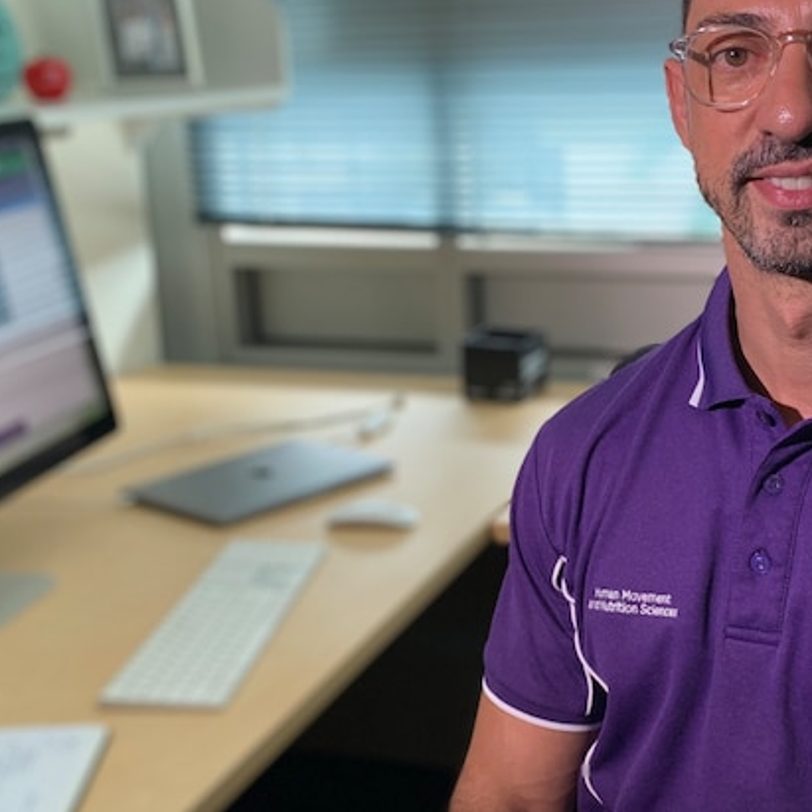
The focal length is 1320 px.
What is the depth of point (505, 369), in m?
2.240
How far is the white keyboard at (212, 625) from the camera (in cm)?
138.6
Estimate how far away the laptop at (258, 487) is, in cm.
185.1
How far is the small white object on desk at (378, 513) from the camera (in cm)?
168.9
